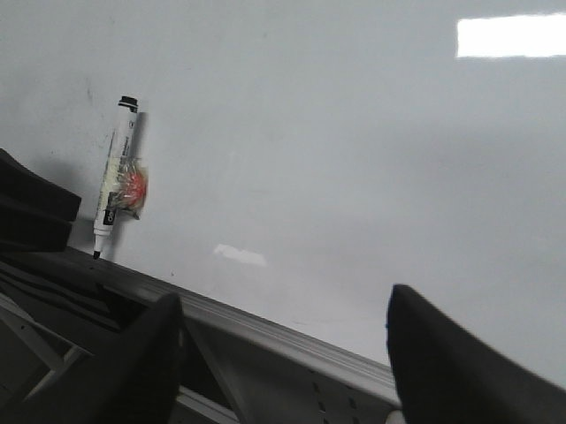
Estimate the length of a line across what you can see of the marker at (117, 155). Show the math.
Physical span ≈ 14.6 cm
Edges: (97, 258), (129, 97)
Span in the image = √((129 − 97)² + (258 − 97)²) = 164 px
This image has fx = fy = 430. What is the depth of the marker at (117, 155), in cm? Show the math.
Distance from the camera = focal length × physical span / span in the image = 430 × 14.6 / 164 = 38.3 cm
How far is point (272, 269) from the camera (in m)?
0.31
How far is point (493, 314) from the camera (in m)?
0.25
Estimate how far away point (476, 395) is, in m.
0.07
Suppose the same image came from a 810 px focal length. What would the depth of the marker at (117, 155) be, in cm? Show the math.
Distance from the camera = focal length × physical span / span in the image = 810 × 14.6 / 164 = 72.1 cm
